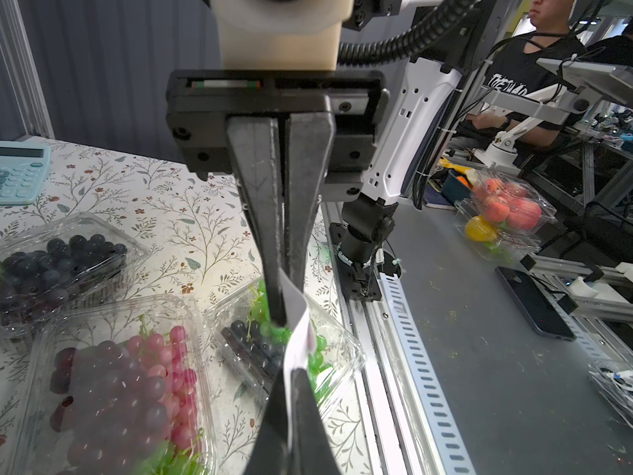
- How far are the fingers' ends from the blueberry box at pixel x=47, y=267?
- I'd put it at 38.6 centimetres.
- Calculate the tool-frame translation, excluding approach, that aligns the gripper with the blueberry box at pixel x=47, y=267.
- Move 29.5 centimetres left and 11.3 centimetres down.
